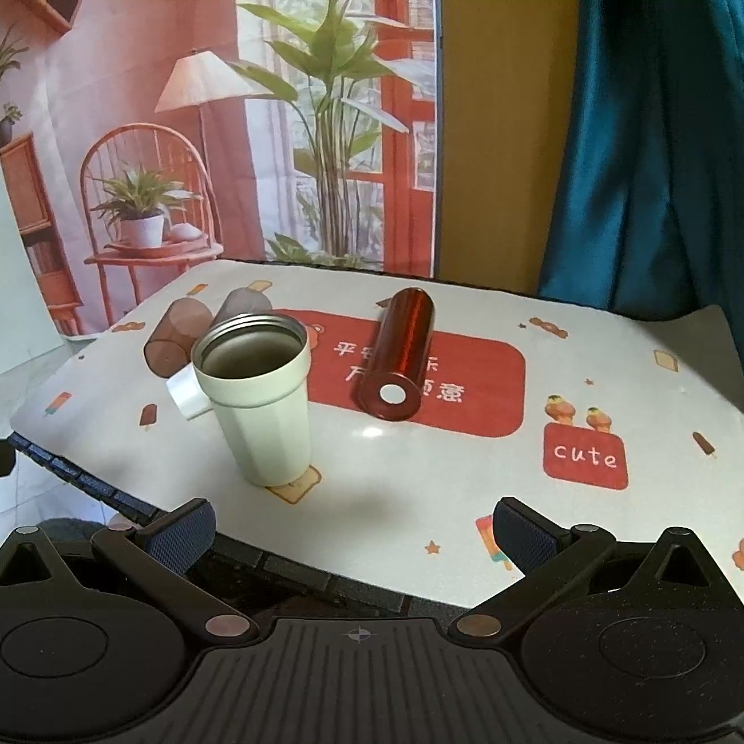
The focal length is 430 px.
If a laser pointer held at the red metallic bottle at pixel [400, 358] put its dot on the white tumbler, in which direction across the image was it shining, right or left?
left
Along the camera's left-right direction, which way would the red metallic bottle at pixel [400, 358] have to move to get farther from the white tumbler: left or right?
right
